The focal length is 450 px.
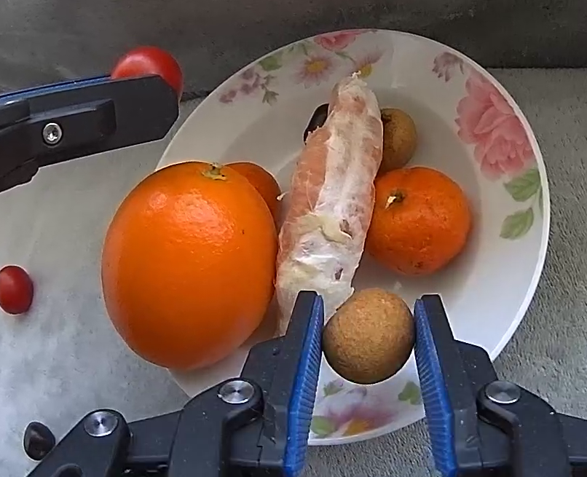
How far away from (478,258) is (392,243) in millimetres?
33

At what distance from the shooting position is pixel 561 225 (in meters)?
0.155

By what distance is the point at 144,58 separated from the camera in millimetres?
122

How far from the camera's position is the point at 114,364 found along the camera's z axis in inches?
8.94

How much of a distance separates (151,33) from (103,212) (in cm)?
11.8

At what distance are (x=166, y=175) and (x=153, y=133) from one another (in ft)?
0.092

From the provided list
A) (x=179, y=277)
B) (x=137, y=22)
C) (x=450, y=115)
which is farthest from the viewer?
(x=137, y=22)

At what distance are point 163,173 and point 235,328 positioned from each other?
5.6 centimetres

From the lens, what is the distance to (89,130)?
0.097 meters

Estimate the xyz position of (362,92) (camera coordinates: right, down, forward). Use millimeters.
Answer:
(25, -55, 161)

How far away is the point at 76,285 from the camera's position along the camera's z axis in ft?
0.854

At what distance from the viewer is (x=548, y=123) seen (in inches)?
6.73

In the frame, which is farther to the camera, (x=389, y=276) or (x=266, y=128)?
(x=266, y=128)

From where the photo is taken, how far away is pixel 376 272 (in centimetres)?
17.5

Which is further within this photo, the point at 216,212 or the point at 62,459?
the point at 216,212

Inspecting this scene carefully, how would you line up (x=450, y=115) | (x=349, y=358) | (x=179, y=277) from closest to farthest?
(x=349, y=358)
(x=179, y=277)
(x=450, y=115)

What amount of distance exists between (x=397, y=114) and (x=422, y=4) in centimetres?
5.1

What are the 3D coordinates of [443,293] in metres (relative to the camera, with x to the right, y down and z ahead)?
(0.054, 0.021, 0.156)

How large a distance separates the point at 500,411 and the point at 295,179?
0.325 ft

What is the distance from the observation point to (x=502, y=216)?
146mm

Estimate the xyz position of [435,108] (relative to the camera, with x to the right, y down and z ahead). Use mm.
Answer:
(59, -54, 175)

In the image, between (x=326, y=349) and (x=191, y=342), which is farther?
(x=191, y=342)

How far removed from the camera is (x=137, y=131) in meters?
0.112
